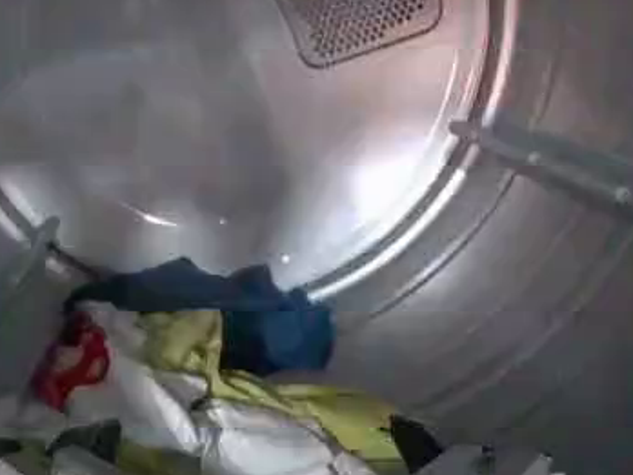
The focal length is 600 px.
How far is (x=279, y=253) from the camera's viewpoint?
2.257ft

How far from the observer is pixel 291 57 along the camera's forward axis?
630mm

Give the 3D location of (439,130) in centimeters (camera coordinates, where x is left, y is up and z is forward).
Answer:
(-12.3, 11.0, 64.5)

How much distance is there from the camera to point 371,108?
25.55 inches

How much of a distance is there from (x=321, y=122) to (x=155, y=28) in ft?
0.65

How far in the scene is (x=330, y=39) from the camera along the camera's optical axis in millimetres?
639

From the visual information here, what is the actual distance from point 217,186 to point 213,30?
16.8 centimetres

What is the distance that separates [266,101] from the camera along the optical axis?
25.21 inches

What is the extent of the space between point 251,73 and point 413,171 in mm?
198

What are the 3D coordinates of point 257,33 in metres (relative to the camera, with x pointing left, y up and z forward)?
(0.063, 0.211, 0.624)

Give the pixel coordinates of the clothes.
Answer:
(204,383)

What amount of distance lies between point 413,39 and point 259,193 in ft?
0.74

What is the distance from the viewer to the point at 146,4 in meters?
0.60

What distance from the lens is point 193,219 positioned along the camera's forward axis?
684 mm

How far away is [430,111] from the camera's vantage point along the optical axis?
64.6 cm
